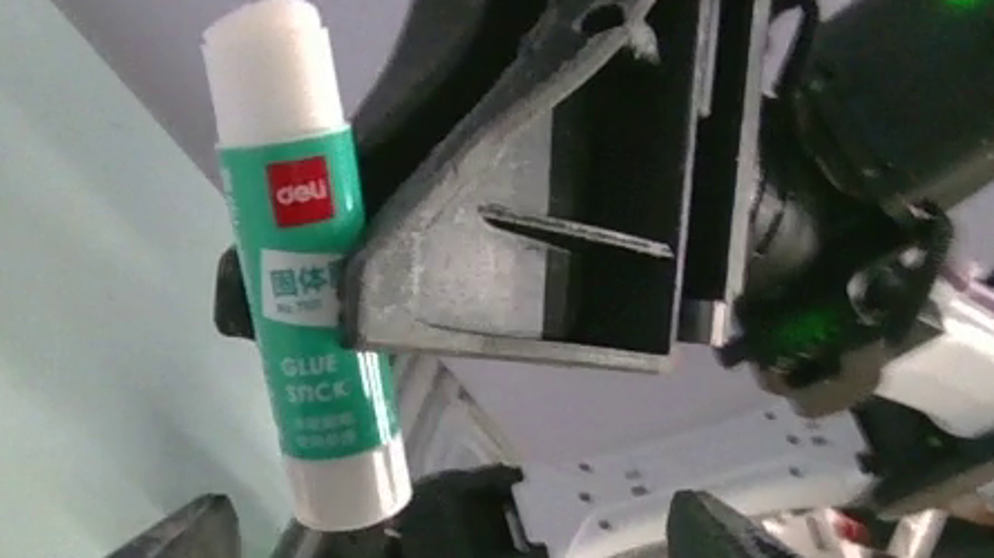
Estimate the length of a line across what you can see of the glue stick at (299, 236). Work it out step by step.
Physical size ≈ 7.7 cm
Edge pixels: (261, 3), (348, 529)
Size in pixels = √((348 - 261)² + (529 - 3)²) = 533 px
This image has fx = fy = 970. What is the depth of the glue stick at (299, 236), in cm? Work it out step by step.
Distance from the camera = focal length · physical size / size in pixels = 970 · 7.7 / 533 = 14.0 cm
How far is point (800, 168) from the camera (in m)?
0.258
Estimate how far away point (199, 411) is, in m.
0.592
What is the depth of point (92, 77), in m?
0.660
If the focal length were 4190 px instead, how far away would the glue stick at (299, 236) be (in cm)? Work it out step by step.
Distance from the camera = focal length · physical size / size in pixels = 4190 · 7.7 / 533 = 60.5 cm
